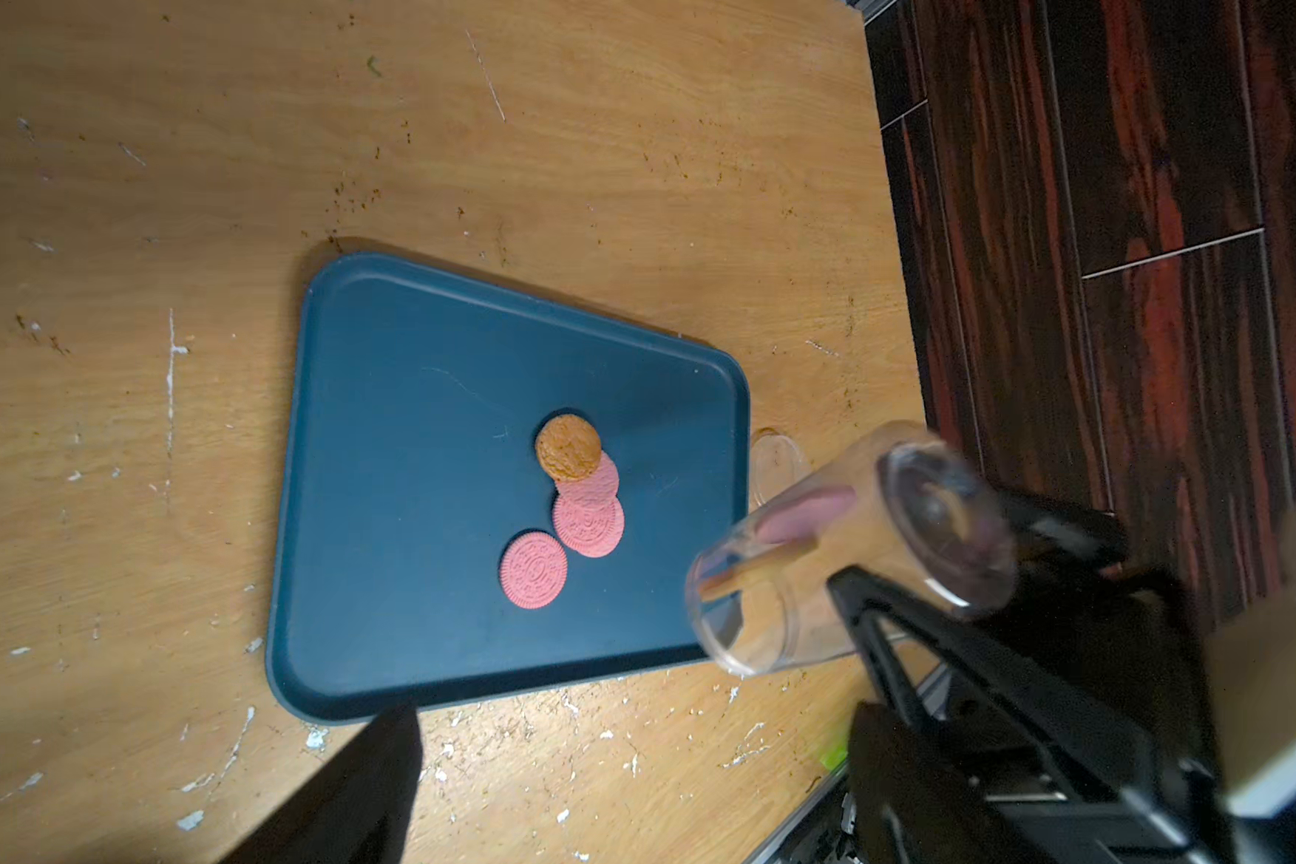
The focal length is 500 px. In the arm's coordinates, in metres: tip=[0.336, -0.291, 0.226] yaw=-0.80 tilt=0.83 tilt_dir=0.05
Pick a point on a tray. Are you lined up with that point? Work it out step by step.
Tray: pixel (396, 429)
Going straight down, the gripper lands at: (395, 591)
Offset right in the picture ≈ -0.003 m
Offset up in the picture ≈ 0.080 m
Picture right, in the arm's axes = (cos(yaw), sin(yaw)) = (cos(-0.80), sin(-0.80)) = (0.697, -0.717)
Picture up, in the arm's axes = (-sin(yaw), cos(yaw)) = (0.717, 0.697)
Move = offset right × picture right + offset up × picture up = -0.003 × (0.697, -0.717) + 0.080 × (0.717, 0.697) = (0.055, 0.058) m
Goal = tip + move = (0.336, -0.291) + (0.055, 0.058) = (0.391, -0.233) m
Length of the move = √(0.055² + 0.058²) = 0.080 m
Lined up (within 0.02 m)? 0.080 ≥ 0.02, so no
